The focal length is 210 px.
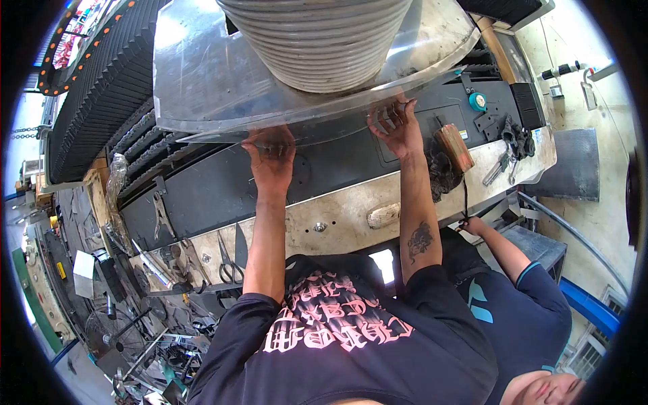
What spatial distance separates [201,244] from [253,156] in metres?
0.528

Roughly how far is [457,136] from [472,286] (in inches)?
18.72

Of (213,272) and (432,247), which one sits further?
(213,272)

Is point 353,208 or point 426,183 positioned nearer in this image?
point 426,183

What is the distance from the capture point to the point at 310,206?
649 mm

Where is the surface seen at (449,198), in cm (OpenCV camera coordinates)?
(44.0, 0.0, 64.4)

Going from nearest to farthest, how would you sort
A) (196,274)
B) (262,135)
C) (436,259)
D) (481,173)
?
1. (436,259)
2. (262,135)
3. (481,173)
4. (196,274)

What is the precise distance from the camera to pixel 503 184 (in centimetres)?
64.6

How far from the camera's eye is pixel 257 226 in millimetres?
392

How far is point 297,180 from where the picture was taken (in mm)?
653

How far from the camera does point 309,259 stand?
1.967ft

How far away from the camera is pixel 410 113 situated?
389 millimetres

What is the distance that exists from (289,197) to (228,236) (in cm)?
26.5

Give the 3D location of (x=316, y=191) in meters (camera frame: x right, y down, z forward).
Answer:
(-0.030, -0.022, 0.665)

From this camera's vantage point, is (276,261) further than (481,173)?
No

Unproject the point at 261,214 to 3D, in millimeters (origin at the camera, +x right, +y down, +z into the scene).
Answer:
(-126, 30, 395)

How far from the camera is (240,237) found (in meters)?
0.664

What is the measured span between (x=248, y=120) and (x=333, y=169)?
1.480ft

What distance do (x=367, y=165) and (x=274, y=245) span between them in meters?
0.407

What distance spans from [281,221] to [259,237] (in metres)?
0.056

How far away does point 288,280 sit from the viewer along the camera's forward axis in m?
0.569

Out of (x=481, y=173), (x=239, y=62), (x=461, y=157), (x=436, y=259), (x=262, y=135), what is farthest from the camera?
(x=481, y=173)

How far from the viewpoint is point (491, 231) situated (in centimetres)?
59.3
